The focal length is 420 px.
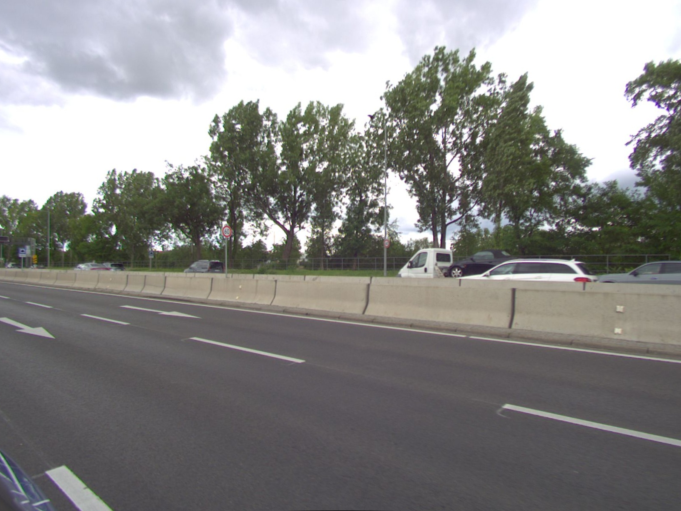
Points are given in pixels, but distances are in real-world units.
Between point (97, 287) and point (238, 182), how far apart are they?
2637 cm

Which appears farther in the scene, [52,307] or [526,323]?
[52,307]

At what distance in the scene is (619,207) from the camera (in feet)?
99.0

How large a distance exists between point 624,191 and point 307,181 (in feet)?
91.8

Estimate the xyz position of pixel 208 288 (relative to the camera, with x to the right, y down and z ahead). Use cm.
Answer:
(-470, 114, 1511)

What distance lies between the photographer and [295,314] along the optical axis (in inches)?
437

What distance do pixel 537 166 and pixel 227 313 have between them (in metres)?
25.0

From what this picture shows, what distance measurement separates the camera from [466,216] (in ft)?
126

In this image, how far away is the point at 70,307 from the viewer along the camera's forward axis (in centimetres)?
1430

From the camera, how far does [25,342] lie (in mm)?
8159

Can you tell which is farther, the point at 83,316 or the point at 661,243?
the point at 661,243

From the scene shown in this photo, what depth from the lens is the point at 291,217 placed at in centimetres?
4964

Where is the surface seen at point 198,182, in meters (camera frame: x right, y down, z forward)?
(-15.87, -7.93, 47.47)

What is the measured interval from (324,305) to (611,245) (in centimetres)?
2671

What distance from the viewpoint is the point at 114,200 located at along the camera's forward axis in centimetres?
6992

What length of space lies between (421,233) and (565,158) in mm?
12136

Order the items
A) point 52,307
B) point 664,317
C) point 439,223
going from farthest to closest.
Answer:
point 439,223
point 52,307
point 664,317

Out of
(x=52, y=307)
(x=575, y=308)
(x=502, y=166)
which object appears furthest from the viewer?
(x=502, y=166)

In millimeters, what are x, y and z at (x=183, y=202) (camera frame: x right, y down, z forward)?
(-16271, -5370, 43984)

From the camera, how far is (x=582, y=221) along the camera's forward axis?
30210mm

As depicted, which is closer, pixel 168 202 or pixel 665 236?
pixel 665 236

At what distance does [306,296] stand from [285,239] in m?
45.7

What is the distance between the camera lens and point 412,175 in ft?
117
